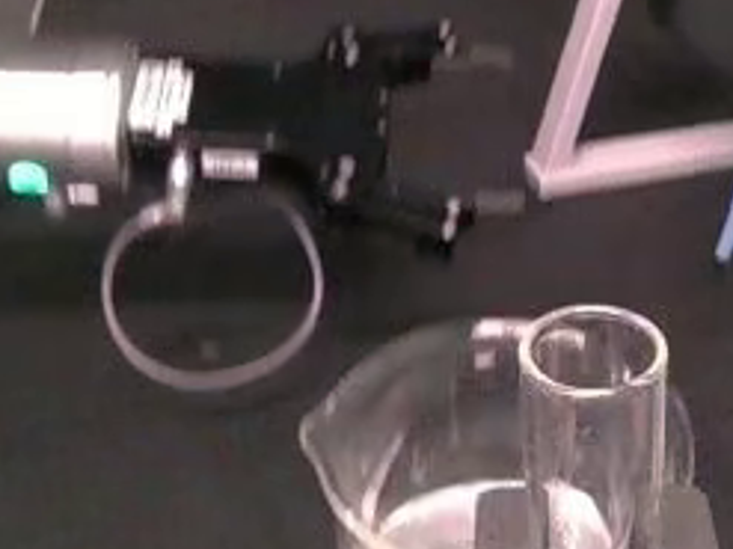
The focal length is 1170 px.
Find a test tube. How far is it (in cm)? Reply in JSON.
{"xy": [595, 366], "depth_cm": 14.1}
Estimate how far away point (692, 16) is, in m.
0.97
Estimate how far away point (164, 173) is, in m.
0.44
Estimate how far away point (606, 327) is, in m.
0.14
